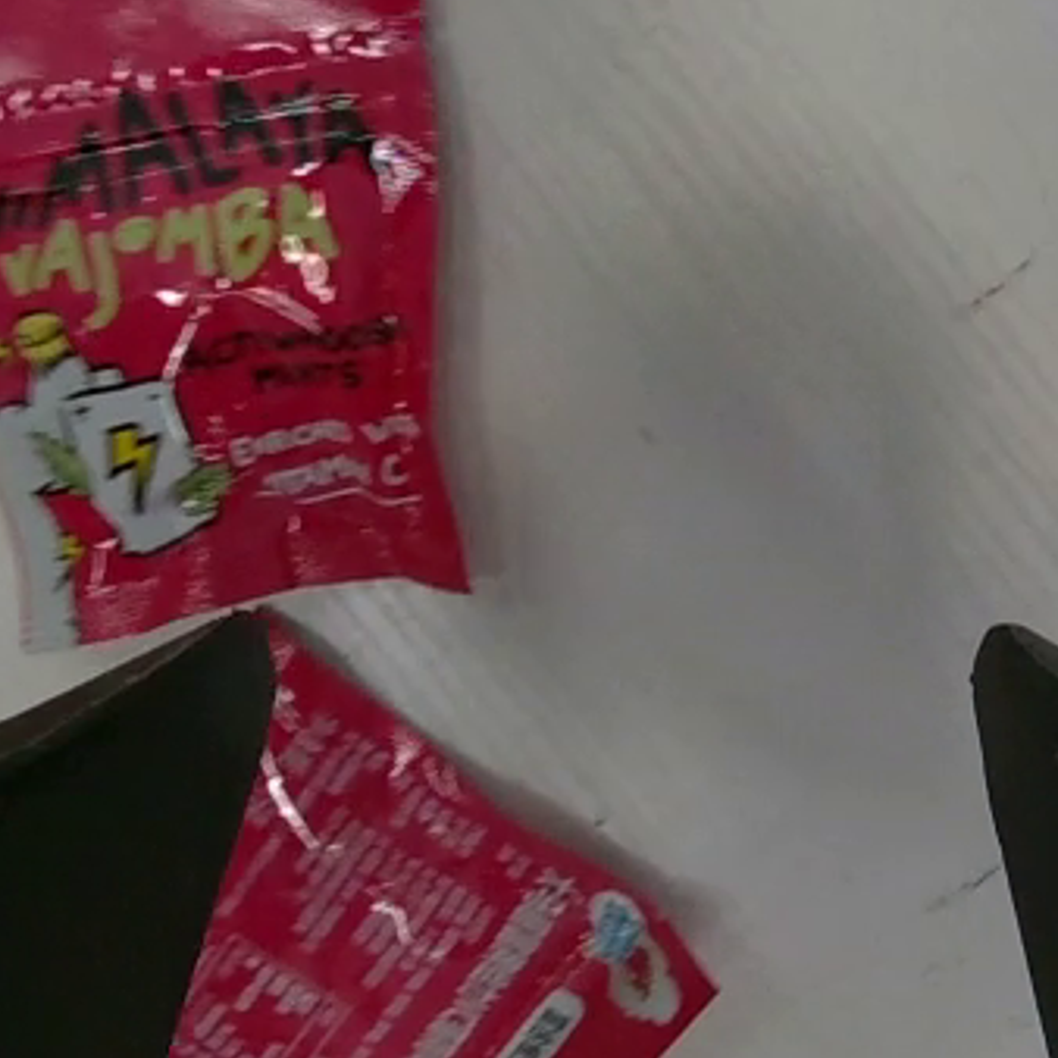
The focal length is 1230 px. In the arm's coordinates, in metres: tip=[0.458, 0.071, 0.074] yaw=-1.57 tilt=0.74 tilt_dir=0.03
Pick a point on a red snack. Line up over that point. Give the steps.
Red snack: pixel (173, 151)
Where the gripper would land: (643, 557)
Error right in the image ≈ -0.073 m
Error up in the image ≈ 0.065 m
Image right, in the arm's axes = (cos(yaw), sin(yaw)) = (cos(-1.57), sin(-1.57)) = (0.001, -1.000)
Image up, in the arm's axes = (-sin(yaw), cos(yaw)) = (1.000, 0.001)
Move = error right × image right + error up × image up = -0.073 × (0.001, -1.000) + 0.065 × (1.000, 0.001) = (0.065, 0.073) m
Goal = tip + move = (0.458, 0.071) + (0.065, 0.073) = (0.523, 0.144) m
Length of the move = √(0.065² + 0.073²) = 0.098 m
Already lined up (within 0.02 m)? 0.098 ≥ 0.02, so no
